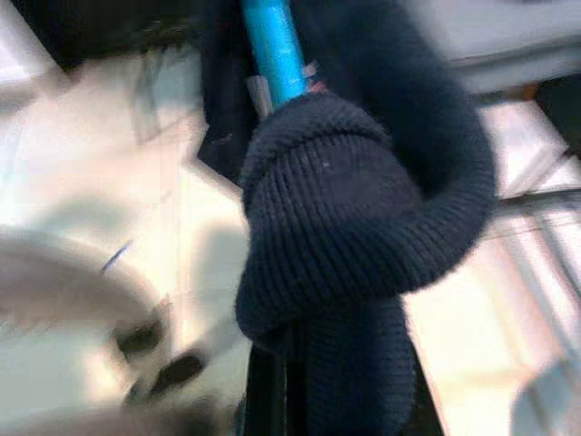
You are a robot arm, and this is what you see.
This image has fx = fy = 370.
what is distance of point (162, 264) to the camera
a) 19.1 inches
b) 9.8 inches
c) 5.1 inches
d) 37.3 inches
d
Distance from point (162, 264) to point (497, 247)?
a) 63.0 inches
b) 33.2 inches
b
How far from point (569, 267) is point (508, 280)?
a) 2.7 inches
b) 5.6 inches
b
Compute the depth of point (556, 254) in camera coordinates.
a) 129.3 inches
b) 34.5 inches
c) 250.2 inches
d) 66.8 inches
b
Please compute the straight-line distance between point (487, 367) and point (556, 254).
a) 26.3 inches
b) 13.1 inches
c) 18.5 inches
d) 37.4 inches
b
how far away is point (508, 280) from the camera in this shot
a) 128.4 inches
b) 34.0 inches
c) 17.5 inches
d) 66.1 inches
b
